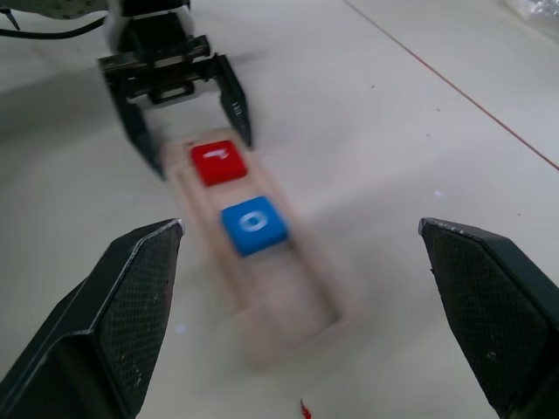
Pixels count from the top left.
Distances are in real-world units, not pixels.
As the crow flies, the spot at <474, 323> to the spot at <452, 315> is 0.01 metres.
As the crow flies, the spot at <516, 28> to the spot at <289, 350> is 0.42 metres.
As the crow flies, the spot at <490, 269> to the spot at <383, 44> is 0.34 metres.
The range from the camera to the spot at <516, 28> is 0.37 metres.
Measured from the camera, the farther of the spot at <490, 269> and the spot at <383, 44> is the spot at <383, 44>.
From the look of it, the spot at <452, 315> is 0.08 metres from the camera.
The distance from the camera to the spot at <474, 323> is 0.08 metres.
